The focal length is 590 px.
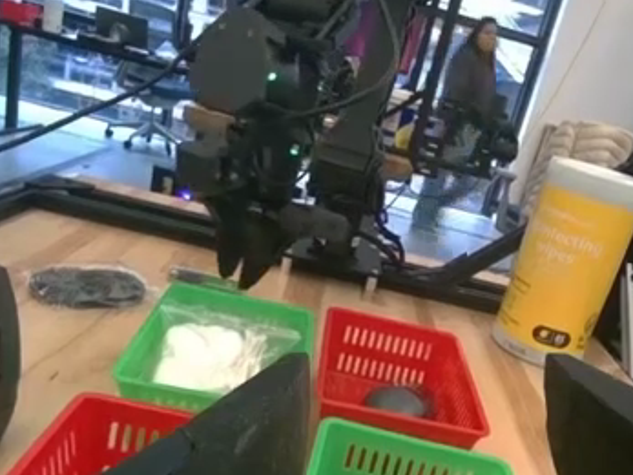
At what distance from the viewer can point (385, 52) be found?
683 mm

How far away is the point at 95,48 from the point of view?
3.836 m

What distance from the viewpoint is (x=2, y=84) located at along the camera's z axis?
13.759 feet

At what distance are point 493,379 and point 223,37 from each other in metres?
0.388

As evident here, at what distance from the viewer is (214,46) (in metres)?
0.451

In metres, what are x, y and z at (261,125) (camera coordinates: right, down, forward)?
(-0.042, -0.090, 0.492)

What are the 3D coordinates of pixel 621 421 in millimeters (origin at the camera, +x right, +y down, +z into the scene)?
(41, 24, 73)

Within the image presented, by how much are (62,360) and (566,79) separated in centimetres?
399.1

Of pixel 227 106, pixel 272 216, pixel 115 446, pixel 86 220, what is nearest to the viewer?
pixel 115 446

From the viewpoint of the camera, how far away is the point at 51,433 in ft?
0.936

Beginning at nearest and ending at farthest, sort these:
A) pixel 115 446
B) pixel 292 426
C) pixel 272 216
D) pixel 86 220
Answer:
pixel 292 426 < pixel 115 446 < pixel 272 216 < pixel 86 220

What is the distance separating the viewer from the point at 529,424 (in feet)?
1.614

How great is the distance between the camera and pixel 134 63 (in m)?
3.895

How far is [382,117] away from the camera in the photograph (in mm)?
698

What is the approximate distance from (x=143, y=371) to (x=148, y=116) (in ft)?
13.981

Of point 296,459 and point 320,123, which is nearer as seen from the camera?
point 296,459

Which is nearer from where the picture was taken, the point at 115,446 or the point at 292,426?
the point at 292,426

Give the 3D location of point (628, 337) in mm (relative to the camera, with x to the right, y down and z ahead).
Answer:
(376, 119, 667)

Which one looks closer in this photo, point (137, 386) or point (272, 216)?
point (137, 386)

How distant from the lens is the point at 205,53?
45.3 cm

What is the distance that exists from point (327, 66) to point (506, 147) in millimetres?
2490

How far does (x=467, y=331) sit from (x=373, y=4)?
38.8 centimetres

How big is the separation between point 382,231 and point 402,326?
10.85 inches
